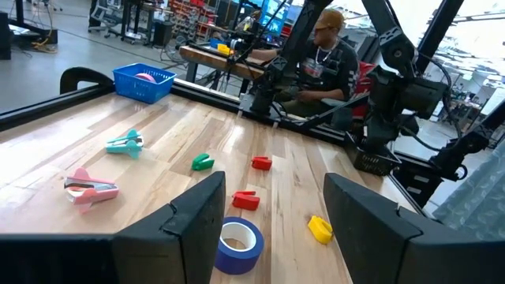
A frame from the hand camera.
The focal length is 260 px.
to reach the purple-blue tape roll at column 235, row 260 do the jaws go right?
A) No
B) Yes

A)

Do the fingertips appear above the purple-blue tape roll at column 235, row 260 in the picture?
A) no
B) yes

B)

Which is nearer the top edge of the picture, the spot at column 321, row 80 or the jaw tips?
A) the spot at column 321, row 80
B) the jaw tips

A)

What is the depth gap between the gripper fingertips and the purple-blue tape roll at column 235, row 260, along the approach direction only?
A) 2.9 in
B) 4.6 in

B)

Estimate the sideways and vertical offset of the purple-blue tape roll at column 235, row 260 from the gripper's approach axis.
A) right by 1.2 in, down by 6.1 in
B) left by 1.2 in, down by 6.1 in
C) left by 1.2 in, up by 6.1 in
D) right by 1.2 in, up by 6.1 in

B)

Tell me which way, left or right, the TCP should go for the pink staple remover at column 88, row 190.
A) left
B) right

A)

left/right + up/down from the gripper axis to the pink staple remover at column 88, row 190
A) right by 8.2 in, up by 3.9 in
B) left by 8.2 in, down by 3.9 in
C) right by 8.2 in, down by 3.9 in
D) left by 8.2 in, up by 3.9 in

B)

